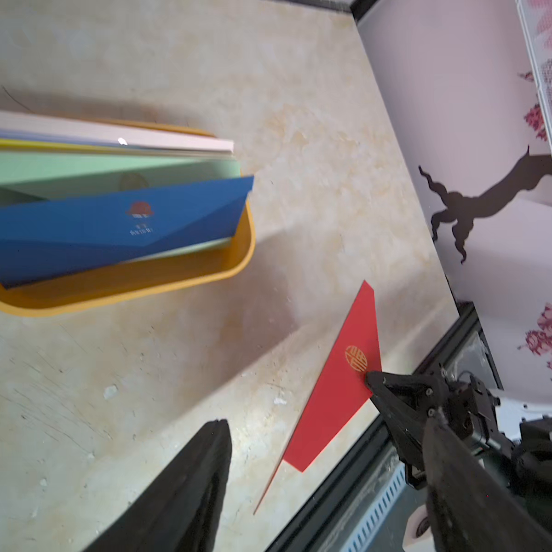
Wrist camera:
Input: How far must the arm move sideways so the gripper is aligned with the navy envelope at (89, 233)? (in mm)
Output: Left by 190 mm.
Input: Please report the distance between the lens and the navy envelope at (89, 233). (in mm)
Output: 254 mm.
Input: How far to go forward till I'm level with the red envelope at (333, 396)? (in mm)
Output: 123 mm.
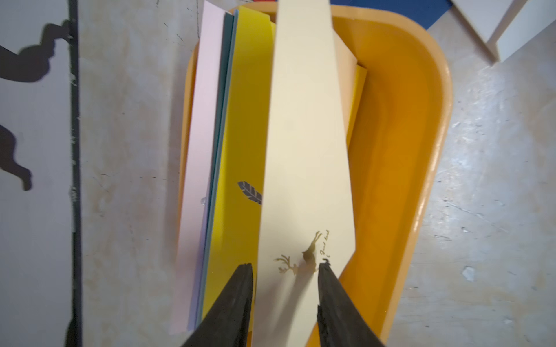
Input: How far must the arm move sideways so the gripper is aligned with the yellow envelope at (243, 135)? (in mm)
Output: Left by 22 mm.
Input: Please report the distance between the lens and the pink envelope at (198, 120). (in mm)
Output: 123 mm.
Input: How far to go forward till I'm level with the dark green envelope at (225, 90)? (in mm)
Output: 61 mm.
